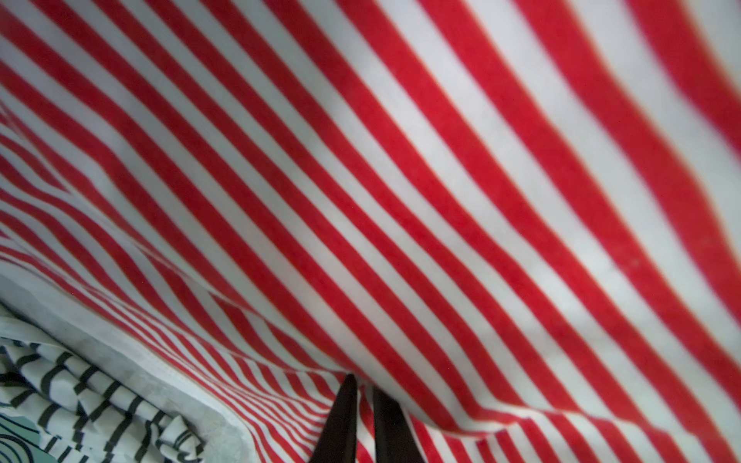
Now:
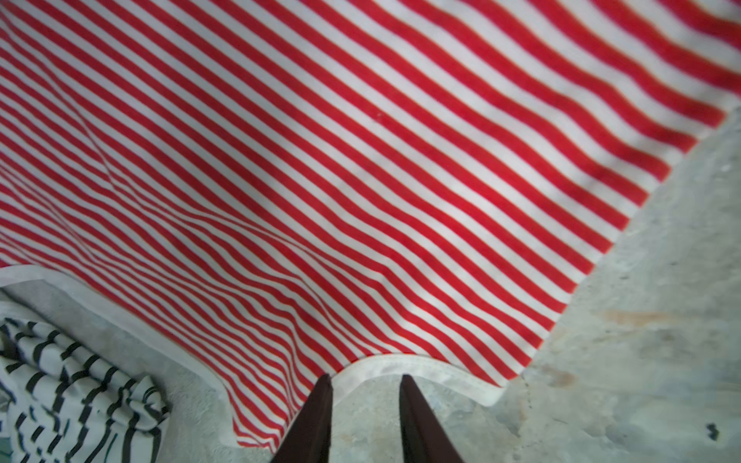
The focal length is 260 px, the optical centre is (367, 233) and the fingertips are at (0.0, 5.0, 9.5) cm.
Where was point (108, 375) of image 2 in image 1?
[132, 406]
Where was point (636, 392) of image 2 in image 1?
out of view
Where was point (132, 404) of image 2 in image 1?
[162, 449]
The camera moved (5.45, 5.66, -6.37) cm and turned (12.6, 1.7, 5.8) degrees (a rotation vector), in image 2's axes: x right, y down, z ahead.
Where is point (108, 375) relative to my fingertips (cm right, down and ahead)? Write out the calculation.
In image 1: (132, 406)
Lens distortion: small
Corrected for the turn = (132, 406) rotated by (-12.6, -1.7, -5.8) degrees = (90, 545)
Parallax in y = 545 - 375 = 170 px
Pixels from centre = 545 - 233 = 312 px
Depth = (focal length * move down - pixels from centre * move ahead) / parallax = (260 * 5.66 - 312 * (-6.37)) / 170 = (1471.6 - (-1987.44)) / 170 = 3459.04 / 170 = 20.3 cm
Right of the camera ≈ -20.3 cm
Down from the camera ≈ 10.4 cm
Offset = (right, down, depth) - fingertips = (-20.3, 10.4, 20.3) - (0.0, 5.0, 9.5) = (-20.3, 5.4, 10.8) cm
If I closed now, would that point be between the fingertips? no
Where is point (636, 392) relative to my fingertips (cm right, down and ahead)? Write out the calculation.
In image 1: out of view, so can't triangulate
Depth ≈ 12.5 cm
Right of the camera ≈ 13.0 cm
Down from the camera ≈ 7.2 cm
Offset = (right, down, depth) - fingertips = (13.0, 7.2, 12.5) - (0.0, 5.0, 9.5) = (13.0, 2.2, 3.0) cm
If I closed now, would that point be between the fingertips? no
